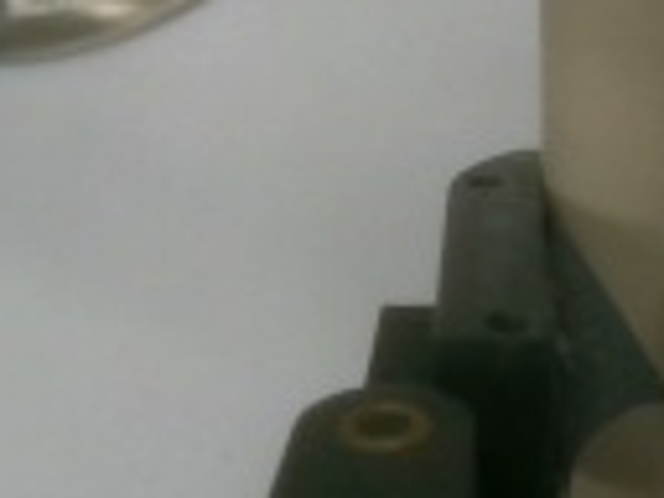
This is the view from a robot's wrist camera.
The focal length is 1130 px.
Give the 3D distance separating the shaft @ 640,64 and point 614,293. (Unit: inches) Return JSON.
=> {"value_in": 0.7}
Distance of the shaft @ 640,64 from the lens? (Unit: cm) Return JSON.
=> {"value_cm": 7.5}
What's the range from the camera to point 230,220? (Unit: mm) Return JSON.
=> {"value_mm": 203}
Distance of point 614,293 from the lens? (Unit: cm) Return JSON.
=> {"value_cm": 8.5}
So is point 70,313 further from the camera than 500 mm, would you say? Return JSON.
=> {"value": false}
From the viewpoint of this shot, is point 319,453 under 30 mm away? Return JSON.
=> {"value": false}
